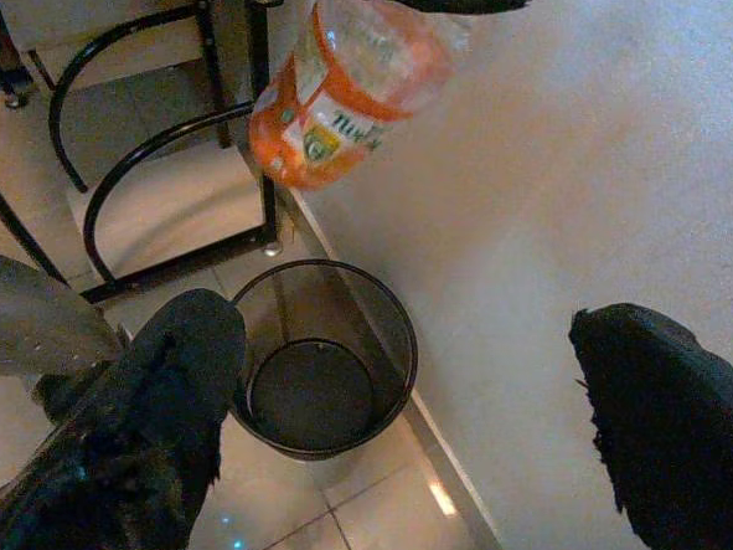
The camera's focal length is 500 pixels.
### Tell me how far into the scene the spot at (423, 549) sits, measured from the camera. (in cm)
around 74.6 centimeters

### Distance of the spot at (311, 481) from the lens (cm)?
around 78.0 centimeters

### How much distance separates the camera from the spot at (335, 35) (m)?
around 0.200 meters

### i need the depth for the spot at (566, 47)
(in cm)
around 29.8 centimeters

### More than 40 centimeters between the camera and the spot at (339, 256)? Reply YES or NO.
YES

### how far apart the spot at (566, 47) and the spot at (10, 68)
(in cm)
around 69.0 centimeters

